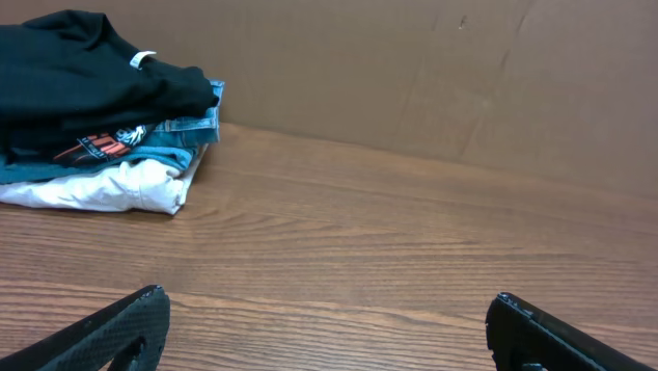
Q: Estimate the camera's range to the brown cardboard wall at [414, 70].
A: It's 56.7cm away.
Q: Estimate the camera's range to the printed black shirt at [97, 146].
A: It's 32.4cm away.
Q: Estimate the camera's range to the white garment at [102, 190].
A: It's 32.0cm away.
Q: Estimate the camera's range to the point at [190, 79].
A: It's 36.8cm away.
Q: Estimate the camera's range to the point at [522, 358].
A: It's 8.1cm away.
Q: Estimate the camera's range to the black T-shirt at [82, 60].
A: It's 38.0cm away.
